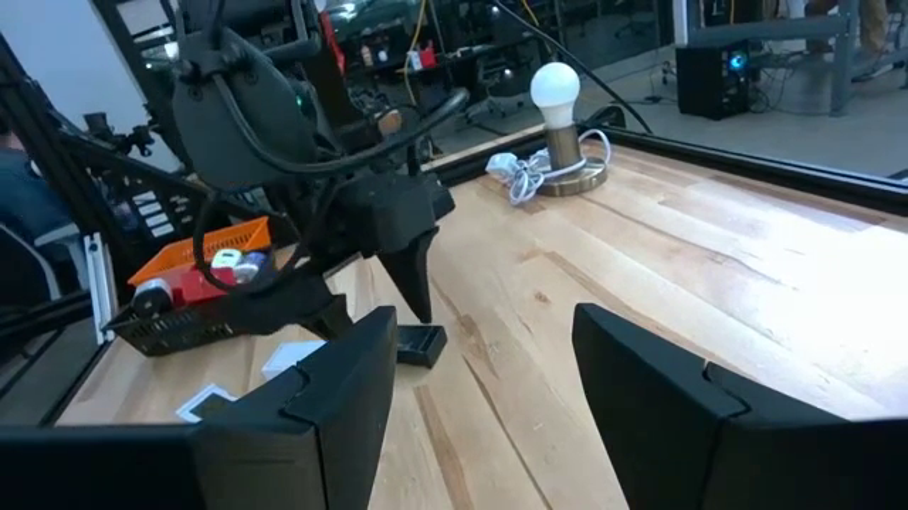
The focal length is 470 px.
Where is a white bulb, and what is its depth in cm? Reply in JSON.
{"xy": [556, 80], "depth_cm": 57.5}
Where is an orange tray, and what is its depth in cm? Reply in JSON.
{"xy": [247, 235], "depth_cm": 62.6}
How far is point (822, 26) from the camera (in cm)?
268.0
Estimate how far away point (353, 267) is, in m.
0.561
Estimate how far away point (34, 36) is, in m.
2.385
